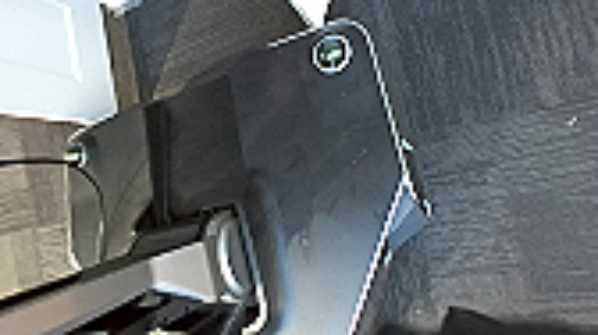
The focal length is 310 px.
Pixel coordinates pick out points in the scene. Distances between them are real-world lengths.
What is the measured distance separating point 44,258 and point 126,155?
2.680 ft

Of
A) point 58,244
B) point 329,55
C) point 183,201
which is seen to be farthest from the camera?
point 58,244

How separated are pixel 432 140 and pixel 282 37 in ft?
1.38

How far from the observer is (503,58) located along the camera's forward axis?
0.60 metres

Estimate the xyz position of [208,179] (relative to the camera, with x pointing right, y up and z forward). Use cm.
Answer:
(-14.3, -1.7, 54.3)

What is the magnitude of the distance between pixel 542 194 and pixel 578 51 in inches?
10.41

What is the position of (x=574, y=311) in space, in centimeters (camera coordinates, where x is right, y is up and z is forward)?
(53.3, -26.5, 57.6)

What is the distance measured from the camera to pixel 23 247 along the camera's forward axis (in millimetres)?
1104

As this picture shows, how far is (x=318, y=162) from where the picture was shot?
0.44 m

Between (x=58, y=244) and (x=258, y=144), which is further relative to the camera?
(x=58, y=244)

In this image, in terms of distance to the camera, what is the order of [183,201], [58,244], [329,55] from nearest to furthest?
[329,55], [183,201], [58,244]

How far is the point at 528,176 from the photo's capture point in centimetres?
59.2

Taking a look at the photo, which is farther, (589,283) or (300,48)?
(589,283)

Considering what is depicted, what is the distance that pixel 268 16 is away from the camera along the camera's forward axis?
2.498ft

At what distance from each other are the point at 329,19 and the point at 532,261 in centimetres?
65.4

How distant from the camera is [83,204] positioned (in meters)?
0.61

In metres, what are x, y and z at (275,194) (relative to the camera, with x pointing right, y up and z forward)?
(-0.021, -0.036, 0.464)

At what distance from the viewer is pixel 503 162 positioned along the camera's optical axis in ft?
1.99

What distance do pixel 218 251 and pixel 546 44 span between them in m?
0.68

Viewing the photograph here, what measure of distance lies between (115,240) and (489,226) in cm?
72.4

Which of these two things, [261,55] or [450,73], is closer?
[261,55]

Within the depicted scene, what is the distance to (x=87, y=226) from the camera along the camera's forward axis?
606mm

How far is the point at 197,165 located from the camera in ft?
1.83
